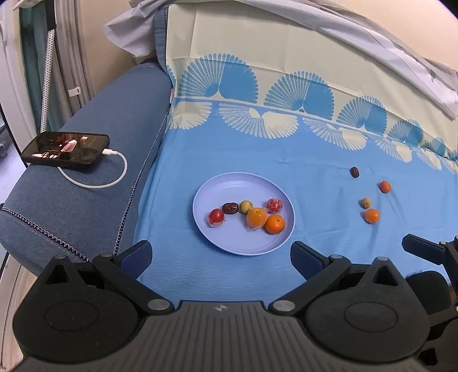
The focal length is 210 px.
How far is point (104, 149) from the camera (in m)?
0.278
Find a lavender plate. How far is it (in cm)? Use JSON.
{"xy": [217, 187], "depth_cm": 45.1}
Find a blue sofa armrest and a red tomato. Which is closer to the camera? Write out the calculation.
Blue sofa armrest: at (86, 177), depth ≈ 25.8 cm
Red tomato: at (215, 216), depth ≈ 37.9 cm
Depths: 25.8 < 37.9
Closer: blue sofa armrest
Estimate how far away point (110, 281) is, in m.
0.069
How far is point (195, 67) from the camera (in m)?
0.595
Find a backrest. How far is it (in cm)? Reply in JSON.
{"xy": [286, 74], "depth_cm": 62.2}
